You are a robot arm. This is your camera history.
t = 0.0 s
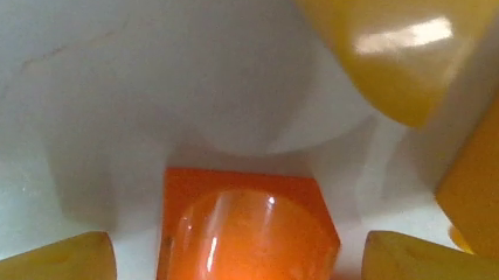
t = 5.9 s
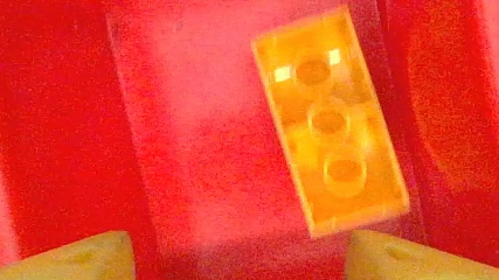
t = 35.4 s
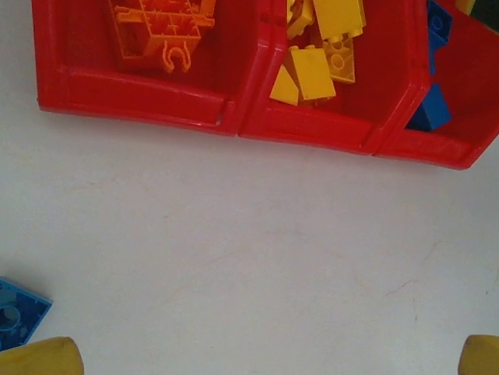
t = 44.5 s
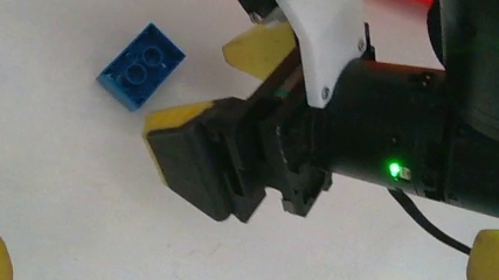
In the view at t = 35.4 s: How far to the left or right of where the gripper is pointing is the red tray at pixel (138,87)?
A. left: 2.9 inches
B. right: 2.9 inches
A
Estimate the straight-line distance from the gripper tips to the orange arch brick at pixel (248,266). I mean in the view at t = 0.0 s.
0.2 inches.
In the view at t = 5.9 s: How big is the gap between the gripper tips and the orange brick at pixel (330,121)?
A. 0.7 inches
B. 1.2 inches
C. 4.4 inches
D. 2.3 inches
D
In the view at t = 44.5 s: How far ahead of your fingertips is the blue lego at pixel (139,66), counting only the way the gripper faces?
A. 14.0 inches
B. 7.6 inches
B
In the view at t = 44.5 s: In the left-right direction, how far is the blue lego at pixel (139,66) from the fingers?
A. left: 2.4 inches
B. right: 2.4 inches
A
